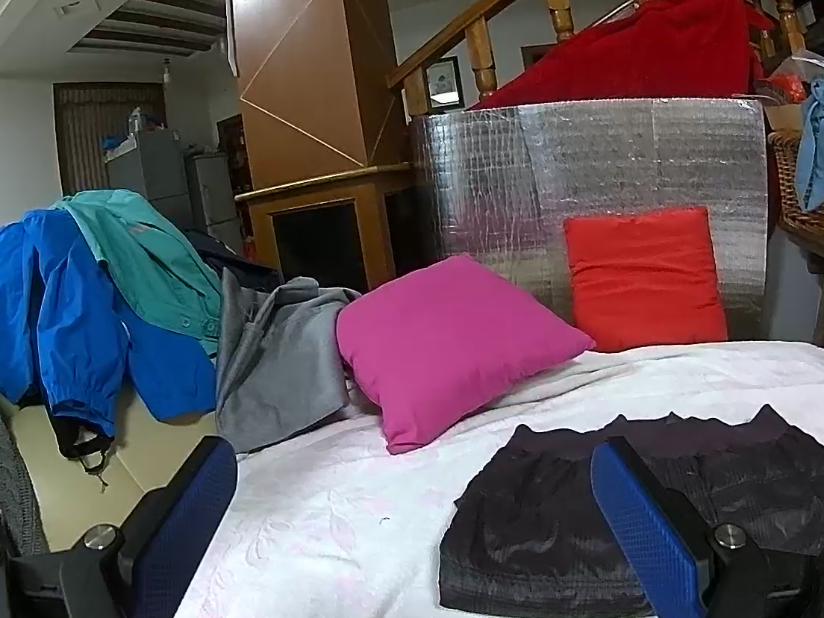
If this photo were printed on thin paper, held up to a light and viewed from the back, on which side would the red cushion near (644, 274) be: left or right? left
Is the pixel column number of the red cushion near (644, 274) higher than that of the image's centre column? yes
